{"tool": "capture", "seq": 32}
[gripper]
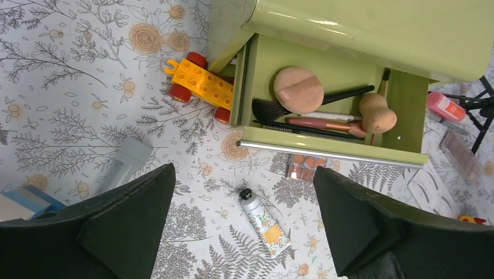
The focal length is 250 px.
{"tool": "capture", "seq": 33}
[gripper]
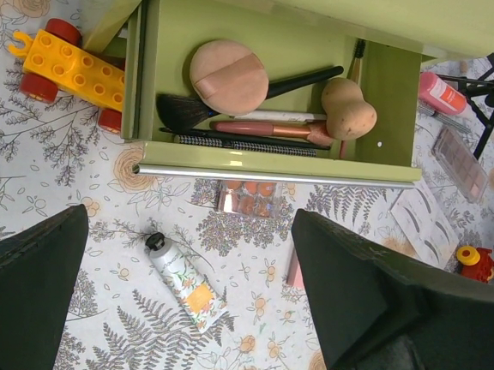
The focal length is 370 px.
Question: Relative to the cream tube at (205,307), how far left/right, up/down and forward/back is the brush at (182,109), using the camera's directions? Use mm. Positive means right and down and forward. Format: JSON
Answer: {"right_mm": -19, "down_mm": -173, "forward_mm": -104}

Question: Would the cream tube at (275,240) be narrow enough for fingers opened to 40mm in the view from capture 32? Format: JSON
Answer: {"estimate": true}

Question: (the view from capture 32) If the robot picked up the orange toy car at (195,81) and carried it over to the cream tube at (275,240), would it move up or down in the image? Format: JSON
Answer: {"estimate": "down"}

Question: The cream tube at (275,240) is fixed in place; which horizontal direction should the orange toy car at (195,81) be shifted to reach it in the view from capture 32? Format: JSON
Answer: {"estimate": "right"}

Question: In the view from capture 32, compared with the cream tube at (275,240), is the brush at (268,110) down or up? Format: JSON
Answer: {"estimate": "up"}

